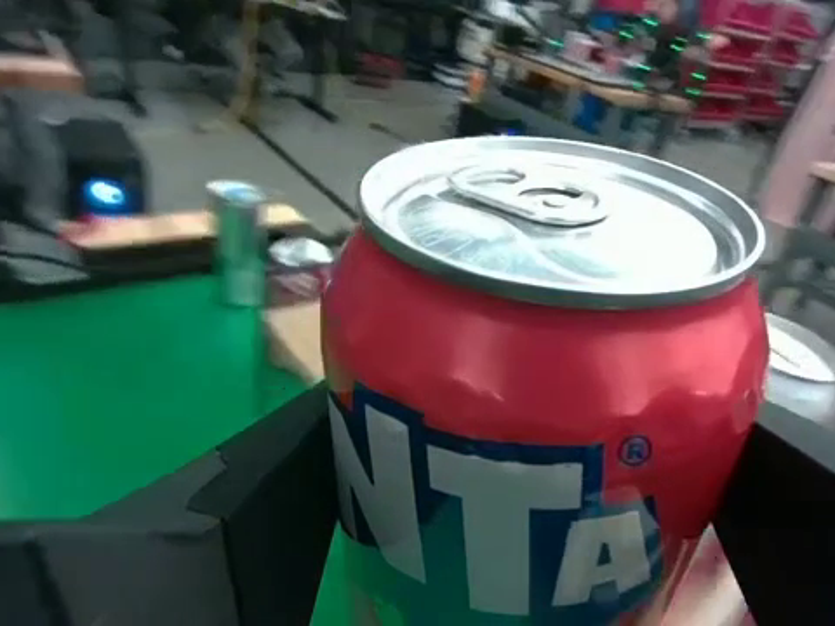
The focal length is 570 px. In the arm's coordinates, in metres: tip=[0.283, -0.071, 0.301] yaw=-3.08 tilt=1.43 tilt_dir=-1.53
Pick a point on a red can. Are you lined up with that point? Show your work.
Red can: at (545, 372)
Where the gripper would land if lowered straight down: (531, 403)
Gap right in the picture ≈ -0.008 m (measured parallel to the ground, though from here the point appears right of the landing spot)
Gap up in the picture ≈ -0.036 m (measured parallel to the ground, though from here the point appears above the landing spot)
Picture right, in the arm's axes = (cos(yaw), sin(yaw)) = (cos(-3.08), sin(-3.08)) = (-0.998, -0.062)
Picture up, in the arm's axes = (-sin(yaw), cos(yaw)) = (0.062, -0.998)
Move = gap right · picture right + gap up · picture up = -0.008 · (-0.998, -0.062) + (-0.036) · (0.062, -0.998) = (0.006, 0.036) m
New position = tip + move = (0.283, -0.071) + (0.006, 0.036) = (0.289, -0.035) m
Length of the move = √(0.006² + 0.036²) = 0.036 m
Lined up (within 0.02 m)? 0.036 ≥ 0.02, so no
